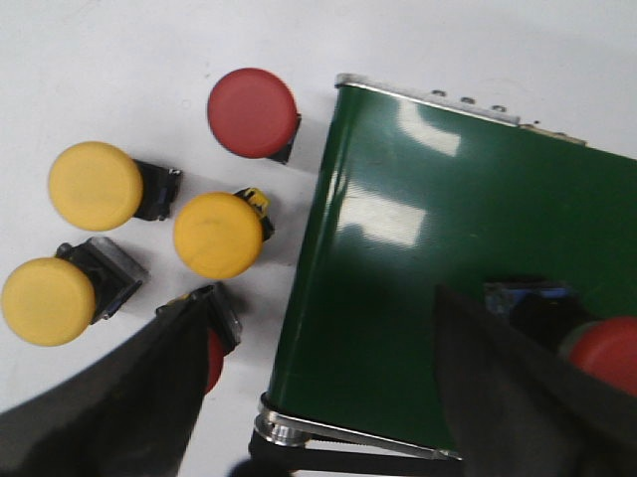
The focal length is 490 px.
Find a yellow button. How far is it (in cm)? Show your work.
Location: (96, 186)
Edge pixels: (49, 185), (142, 185)
Size in the image = 142 - 49 = 93 px
Actual size ≈ 3.7 cm
Depth = focal length * actual size / size in the image = 490 * 3.7 / 93 = 19.5 cm
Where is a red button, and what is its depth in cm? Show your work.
Location: (251, 103)
Edge pixels: (208, 113), (297, 113)
Size in the image = 297 - 208 = 89 px
Actual size ≈ 3.7 cm
Depth = focal length * actual size / size in the image = 490 * 3.7 / 89 = 20.4 cm
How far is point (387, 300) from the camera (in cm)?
21.8
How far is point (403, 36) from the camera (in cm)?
28.0
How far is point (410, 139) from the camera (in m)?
0.214
